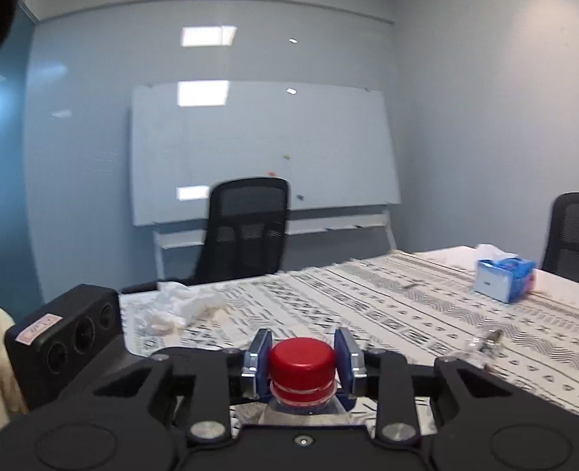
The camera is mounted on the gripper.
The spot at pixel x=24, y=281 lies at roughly 1.53 m from the camera.
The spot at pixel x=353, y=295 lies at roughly 0.66 m from the camera.
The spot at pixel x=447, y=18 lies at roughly 1.68 m from the camera.
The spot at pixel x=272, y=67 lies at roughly 2.00 m from the camera.
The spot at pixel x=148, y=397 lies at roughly 0.06 m from the camera.
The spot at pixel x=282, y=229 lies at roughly 1.06 m from the camera.
